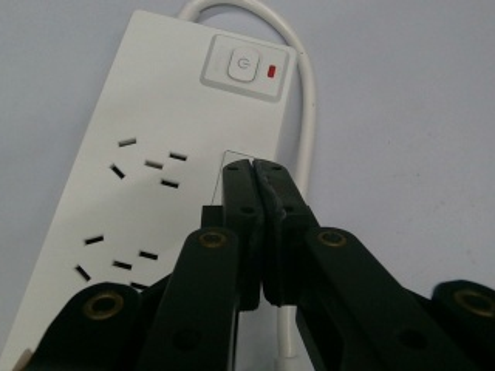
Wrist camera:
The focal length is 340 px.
- Dragging the mouse pointer from the power strip to the switch in this image, which way would it move, right or left?
- Right
- In standard image coordinates, is the x value of the power strip greater than half the image width?
- No
